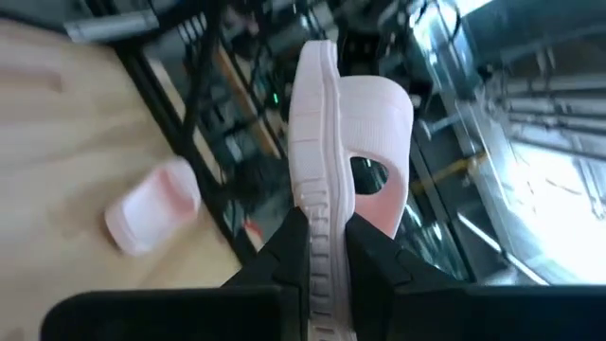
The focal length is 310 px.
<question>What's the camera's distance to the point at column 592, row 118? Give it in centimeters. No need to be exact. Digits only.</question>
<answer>255</answer>
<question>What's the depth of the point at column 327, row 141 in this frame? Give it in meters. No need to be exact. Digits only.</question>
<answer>0.10</answer>
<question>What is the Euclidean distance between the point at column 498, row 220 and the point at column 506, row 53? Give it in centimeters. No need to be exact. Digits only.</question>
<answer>243</answer>
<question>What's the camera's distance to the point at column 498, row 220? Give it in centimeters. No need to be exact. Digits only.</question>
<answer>424</answer>
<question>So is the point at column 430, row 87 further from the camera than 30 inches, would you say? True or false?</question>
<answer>false</answer>
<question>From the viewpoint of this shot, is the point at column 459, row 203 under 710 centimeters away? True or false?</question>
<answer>true</answer>
